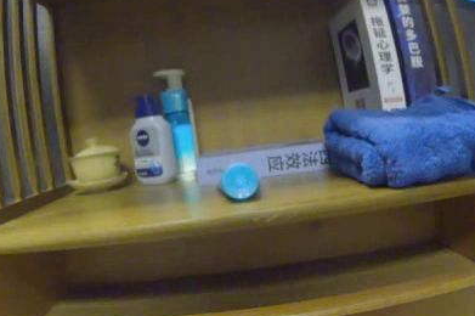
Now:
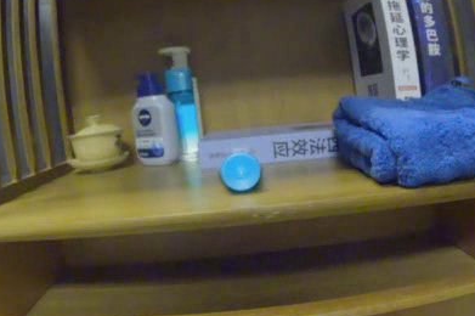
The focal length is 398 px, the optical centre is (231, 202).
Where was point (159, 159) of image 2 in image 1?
[158, 178]
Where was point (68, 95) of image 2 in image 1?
[67, 119]
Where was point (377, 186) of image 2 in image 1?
[368, 189]
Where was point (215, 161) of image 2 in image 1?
[213, 176]
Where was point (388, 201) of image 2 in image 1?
[379, 201]
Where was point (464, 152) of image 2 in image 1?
[448, 152]
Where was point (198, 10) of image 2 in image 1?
[190, 33]
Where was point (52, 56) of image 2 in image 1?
[51, 80]
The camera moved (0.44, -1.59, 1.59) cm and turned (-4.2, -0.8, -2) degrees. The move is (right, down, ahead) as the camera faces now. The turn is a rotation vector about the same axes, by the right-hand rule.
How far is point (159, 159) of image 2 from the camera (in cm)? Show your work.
Same point in image 1: (158, 178)
Lens distortion: too large to triangulate
Depth by eye ~ 50.7 cm
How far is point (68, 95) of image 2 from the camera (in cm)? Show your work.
Same point in image 1: (67, 119)
Lens distortion: too large to triangulate
Depth by eye ~ 57.0 cm
